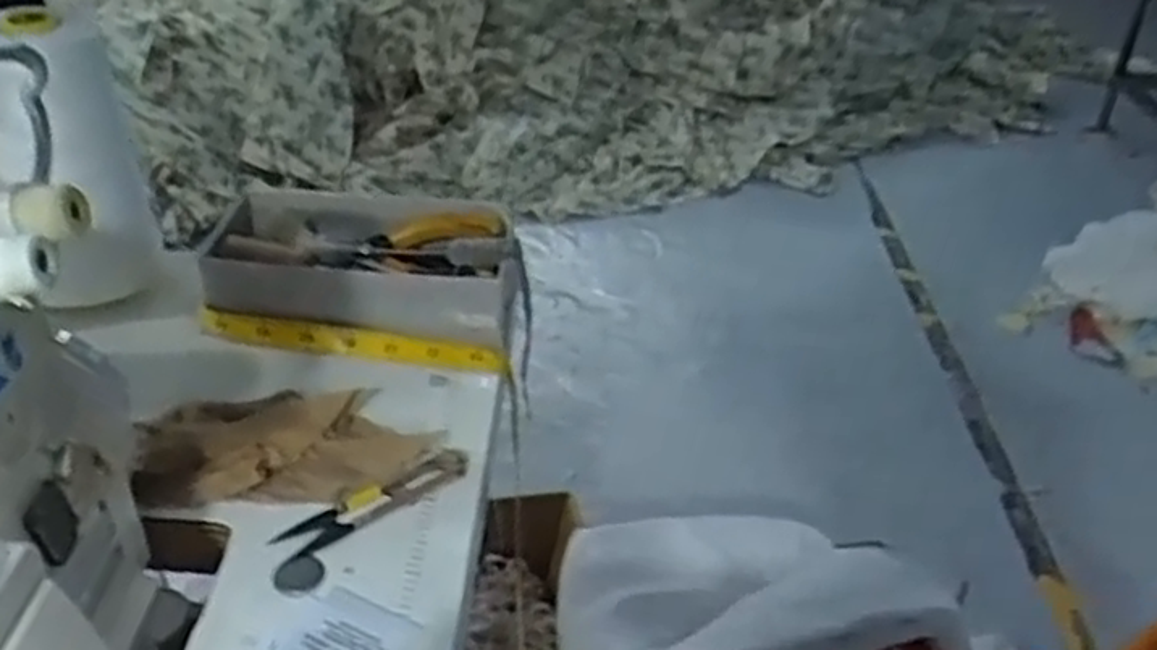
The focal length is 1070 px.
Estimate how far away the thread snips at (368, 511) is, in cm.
52.5
